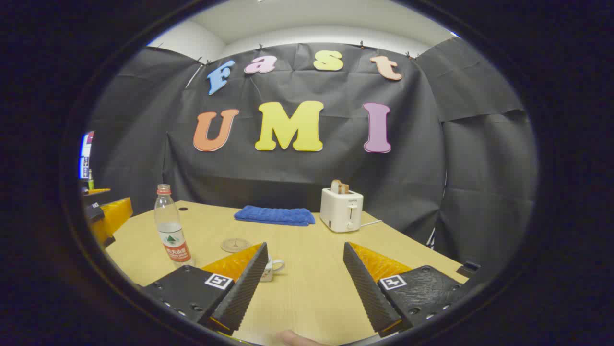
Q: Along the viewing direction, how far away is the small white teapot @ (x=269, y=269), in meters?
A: 0.274
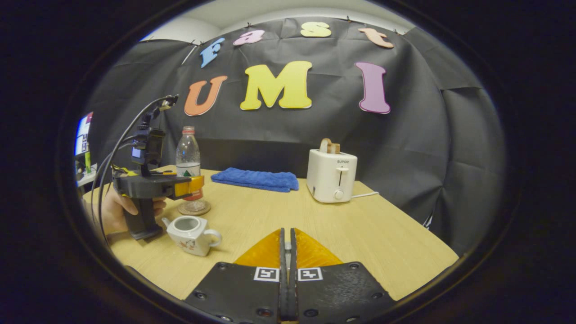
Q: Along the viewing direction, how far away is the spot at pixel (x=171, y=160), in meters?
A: 0.871
